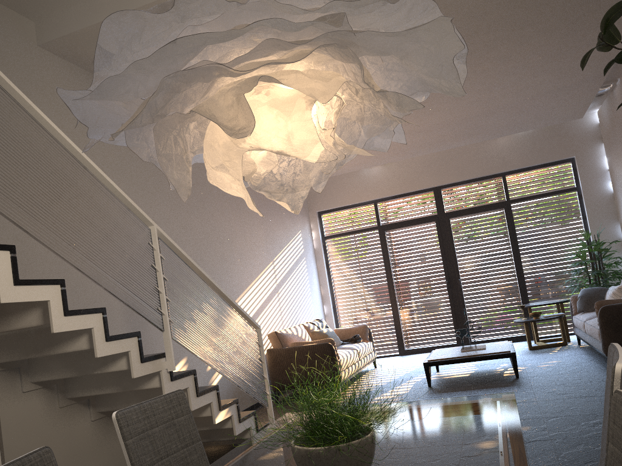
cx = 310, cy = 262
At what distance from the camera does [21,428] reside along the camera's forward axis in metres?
3.52

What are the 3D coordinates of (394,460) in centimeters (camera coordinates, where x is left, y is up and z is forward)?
(-24, -57, 154)

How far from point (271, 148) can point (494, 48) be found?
4.75 meters

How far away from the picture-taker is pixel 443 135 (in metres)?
8.26

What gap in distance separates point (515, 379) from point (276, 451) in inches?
192

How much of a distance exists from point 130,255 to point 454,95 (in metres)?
2.48

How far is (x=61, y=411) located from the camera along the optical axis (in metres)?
3.86

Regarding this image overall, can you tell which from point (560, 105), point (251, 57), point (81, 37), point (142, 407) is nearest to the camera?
point (251, 57)

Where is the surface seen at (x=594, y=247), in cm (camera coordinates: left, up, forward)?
(-427, 23, 808)

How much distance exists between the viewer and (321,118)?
1513 millimetres

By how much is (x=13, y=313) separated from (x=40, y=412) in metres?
1.10

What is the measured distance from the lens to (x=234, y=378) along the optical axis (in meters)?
4.40

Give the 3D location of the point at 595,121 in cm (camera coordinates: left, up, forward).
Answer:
(-464, 231, 878)

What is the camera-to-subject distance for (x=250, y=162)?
1.60 m

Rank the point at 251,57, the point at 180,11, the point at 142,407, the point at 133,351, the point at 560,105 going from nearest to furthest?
1. the point at 180,11
2. the point at 251,57
3. the point at 142,407
4. the point at 133,351
5. the point at 560,105

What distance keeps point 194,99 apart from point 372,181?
342 inches

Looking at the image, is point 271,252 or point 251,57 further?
point 271,252

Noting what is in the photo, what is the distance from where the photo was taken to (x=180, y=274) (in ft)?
12.8

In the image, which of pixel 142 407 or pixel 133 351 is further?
pixel 133 351

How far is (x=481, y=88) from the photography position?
6.47 meters

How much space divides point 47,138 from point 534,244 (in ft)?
26.9

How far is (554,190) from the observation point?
9.11 m

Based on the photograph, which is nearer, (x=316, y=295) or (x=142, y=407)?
(x=142, y=407)
